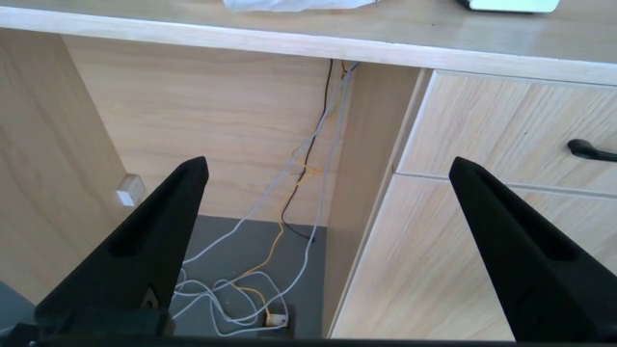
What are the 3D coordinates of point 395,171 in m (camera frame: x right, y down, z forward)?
(0.091, -0.011, 0.339)

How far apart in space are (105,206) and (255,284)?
567 millimetres

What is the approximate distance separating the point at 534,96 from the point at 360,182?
296mm

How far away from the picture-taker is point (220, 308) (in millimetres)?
1076

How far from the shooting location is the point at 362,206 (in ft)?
1.592

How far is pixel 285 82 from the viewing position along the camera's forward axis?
2.787 feet

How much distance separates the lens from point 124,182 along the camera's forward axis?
113.7 cm

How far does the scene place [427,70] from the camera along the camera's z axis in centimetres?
26.1

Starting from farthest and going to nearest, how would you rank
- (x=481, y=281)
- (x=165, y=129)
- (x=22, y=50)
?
(x=165, y=129)
(x=22, y=50)
(x=481, y=281)

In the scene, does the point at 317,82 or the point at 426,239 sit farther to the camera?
the point at 317,82

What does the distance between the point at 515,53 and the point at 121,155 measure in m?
1.188

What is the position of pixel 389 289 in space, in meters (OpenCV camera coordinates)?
(0.137, 0.183, 0.546)

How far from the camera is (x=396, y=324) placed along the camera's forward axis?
26.25 inches

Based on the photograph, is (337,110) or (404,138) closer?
(404,138)

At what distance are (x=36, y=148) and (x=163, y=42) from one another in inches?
30.32

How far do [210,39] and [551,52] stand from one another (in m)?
0.261

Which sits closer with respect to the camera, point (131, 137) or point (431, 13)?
point (431, 13)

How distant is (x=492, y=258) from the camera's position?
0.343 ft

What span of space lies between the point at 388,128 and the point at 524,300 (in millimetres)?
287

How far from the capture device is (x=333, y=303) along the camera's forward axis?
29.86 inches

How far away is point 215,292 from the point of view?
1.111 m

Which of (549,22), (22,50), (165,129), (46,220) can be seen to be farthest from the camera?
(165,129)

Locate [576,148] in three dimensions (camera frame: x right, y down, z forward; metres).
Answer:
(0.241, -0.030, 0.291)
